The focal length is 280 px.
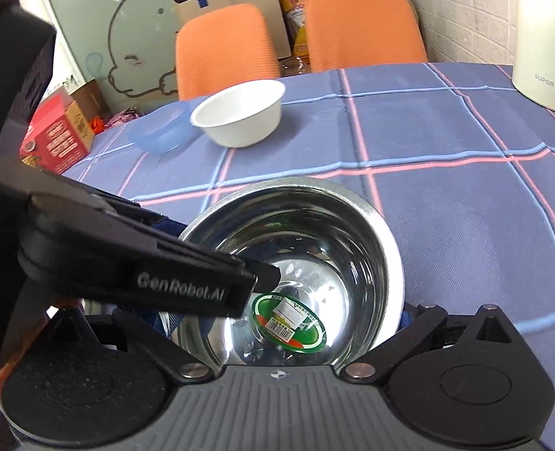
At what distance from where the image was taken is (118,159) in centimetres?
41.3

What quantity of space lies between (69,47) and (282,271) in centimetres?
202.2

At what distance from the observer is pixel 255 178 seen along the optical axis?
10.99 inches

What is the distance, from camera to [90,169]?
433 millimetres

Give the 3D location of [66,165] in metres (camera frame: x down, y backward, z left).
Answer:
(-0.126, -0.476, 0.453)

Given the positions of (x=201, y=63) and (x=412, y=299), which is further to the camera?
(x=201, y=63)

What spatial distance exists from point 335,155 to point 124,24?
161.6cm

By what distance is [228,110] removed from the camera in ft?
1.172

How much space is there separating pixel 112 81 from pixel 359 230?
6.144 ft

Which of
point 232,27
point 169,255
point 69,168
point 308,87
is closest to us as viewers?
point 169,255

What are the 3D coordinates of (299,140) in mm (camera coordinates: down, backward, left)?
(-94, -305, -24)

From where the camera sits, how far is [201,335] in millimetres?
139

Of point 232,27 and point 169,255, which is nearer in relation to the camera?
point 169,255

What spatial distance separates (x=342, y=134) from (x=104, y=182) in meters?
0.347

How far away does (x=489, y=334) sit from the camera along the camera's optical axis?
70 millimetres

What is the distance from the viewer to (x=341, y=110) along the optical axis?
32.9cm

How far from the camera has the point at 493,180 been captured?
198 millimetres

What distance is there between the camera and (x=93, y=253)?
67 millimetres

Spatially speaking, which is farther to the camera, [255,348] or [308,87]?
[308,87]

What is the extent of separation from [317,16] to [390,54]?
258mm

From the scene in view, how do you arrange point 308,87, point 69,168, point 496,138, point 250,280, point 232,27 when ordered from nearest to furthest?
1. point 250,280
2. point 496,138
3. point 308,87
4. point 69,168
5. point 232,27

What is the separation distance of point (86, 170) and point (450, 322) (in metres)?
0.562

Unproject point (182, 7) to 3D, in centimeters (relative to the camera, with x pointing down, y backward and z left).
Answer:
(-92.6, -89.4, 40.7)
